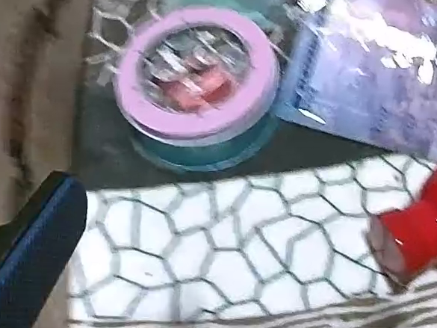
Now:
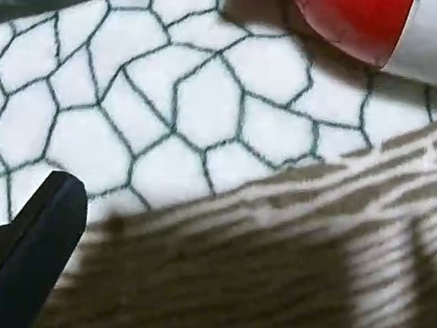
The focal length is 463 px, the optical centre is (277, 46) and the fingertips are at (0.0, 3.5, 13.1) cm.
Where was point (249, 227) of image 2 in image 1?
out of view
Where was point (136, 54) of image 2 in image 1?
[266, 219]
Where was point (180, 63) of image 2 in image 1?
[295, 228]
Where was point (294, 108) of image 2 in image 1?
[362, 263]
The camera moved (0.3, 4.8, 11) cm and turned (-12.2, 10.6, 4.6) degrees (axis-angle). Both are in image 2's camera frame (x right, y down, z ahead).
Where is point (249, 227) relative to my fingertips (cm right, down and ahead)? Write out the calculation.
Match in image 1: out of view, so can't triangulate
Depth ≈ 15.2 cm
Right of the camera ≈ -1.0 cm
Down from the camera ≈ 6.3 cm
Offset = (right, down, depth) − fingertips = (-1.0, 6.3, 15.2) − (0.0, 3.5, 13.1) = (-1.0, 2.8, 2.1) cm
Between the fingers? no
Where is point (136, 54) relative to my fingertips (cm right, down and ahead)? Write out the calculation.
Match in image 1: (266, 219)
Lens distortion: too large to triangulate
Depth ≈ 18.0 cm
Right of the camera ≈ -5.7 cm
Down from the camera ≈ 0.4 cm
Offset = (right, down, depth) − fingertips = (-5.7, 0.4, 18.0) − (0.0, 3.5, 13.1) = (-5.7, -3.1, 4.9) cm
Between the fingers? no
